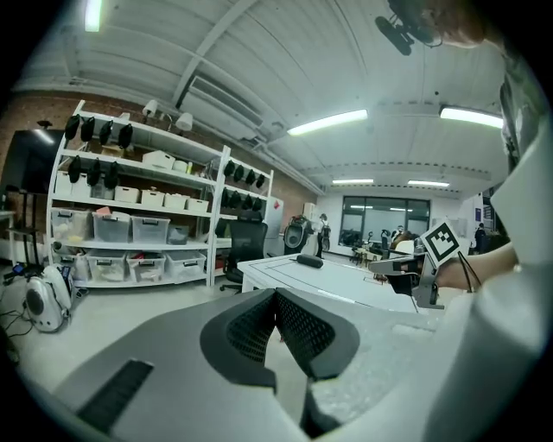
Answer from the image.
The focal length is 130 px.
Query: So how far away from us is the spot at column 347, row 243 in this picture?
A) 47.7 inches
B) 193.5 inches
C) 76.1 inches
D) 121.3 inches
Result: B
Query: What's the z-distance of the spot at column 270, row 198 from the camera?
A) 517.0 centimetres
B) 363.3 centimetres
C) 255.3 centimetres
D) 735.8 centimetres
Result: C
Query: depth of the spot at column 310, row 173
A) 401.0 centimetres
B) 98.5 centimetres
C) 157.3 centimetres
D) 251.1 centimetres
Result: A
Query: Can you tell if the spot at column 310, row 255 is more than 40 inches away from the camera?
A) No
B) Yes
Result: A
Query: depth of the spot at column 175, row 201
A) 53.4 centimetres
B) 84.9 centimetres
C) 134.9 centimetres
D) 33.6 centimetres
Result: C
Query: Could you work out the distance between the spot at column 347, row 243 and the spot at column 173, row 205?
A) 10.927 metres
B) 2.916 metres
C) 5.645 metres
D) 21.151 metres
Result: C
